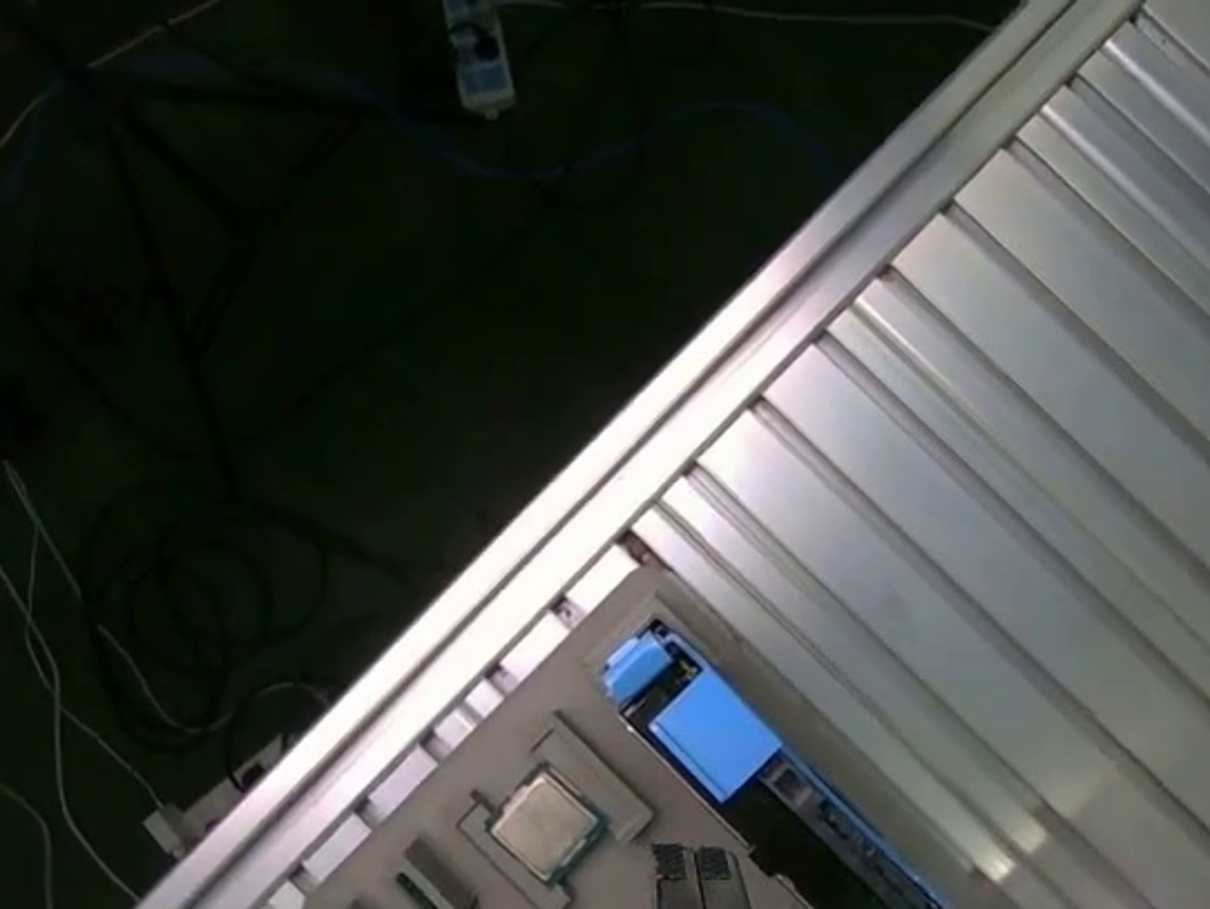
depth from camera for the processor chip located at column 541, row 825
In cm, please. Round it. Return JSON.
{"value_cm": 35}
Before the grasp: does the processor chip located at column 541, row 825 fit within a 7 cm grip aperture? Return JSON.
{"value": true}
